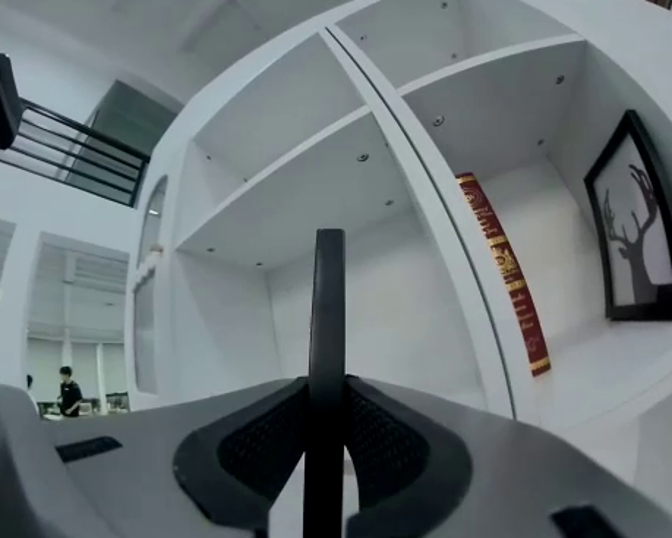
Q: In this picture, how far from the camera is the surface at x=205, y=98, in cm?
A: 141.2cm
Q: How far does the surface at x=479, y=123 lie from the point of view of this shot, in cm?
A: 22.7cm
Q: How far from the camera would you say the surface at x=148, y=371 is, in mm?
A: 341mm
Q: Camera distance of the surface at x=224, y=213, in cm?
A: 30.7cm
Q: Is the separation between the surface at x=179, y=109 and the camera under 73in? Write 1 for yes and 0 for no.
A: 0
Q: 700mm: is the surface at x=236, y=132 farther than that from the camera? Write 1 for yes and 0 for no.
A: 0
